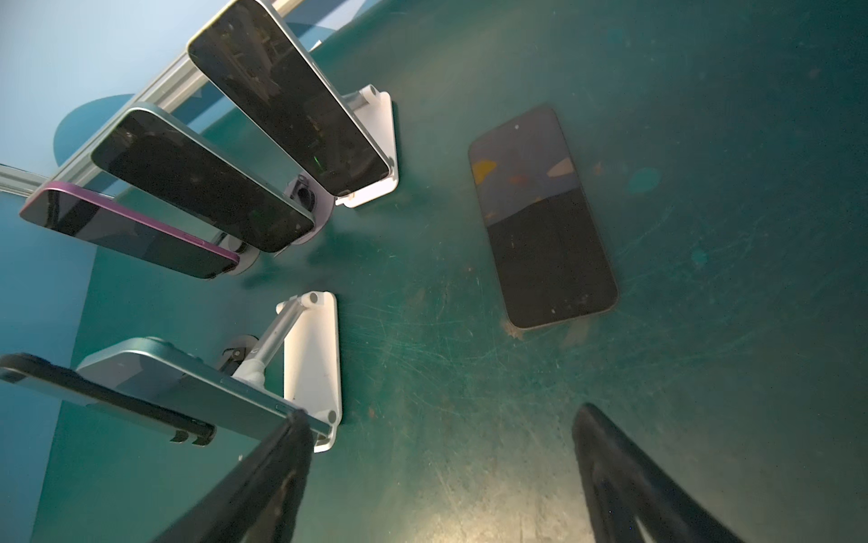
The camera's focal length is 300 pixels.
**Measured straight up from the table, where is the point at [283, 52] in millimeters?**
It's 123 millimeters up.

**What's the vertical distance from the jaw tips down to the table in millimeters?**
The drop is 127 millimeters.

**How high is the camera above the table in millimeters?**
The camera is at 219 millimeters.

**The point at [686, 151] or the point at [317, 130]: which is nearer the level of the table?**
The point at [686, 151] is lower.

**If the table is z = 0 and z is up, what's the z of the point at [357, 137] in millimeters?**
It's 57 millimeters up.

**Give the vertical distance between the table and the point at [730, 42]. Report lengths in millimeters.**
Its height is 0 millimeters.

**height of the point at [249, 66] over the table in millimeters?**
Its height is 128 millimeters.

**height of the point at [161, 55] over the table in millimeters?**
It's 90 millimeters up.

